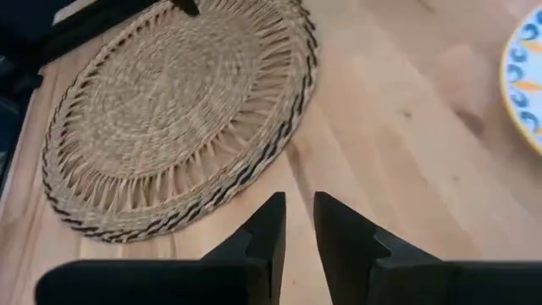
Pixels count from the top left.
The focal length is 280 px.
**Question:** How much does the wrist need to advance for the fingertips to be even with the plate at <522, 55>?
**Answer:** 4.4 inches along the approach axis.

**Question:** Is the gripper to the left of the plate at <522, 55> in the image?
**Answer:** yes

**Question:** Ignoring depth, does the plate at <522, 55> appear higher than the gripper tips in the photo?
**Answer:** Yes.

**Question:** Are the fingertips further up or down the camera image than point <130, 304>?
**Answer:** The fingertips are further up in the camera image.

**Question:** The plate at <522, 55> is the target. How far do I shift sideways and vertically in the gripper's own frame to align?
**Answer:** It's 6.6 inches to the right and 2.1 inches up.

